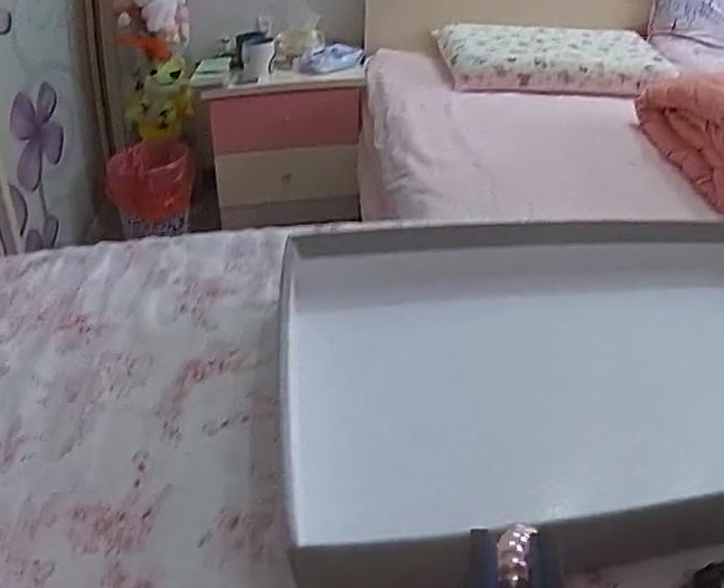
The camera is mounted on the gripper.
Given point x=421, y=125 and point x=15, y=319, return the one closer to the camera.
=> point x=15, y=319
distance camera point x=326, y=214
Report lengths in inches.
=> 82.6in
Find the depth of point x=364, y=149. Report lengths in inches.
=> 72.8in
Roughly how much farther back than point x=481, y=425 is point x=128, y=286 in inches?
=> 4.7in
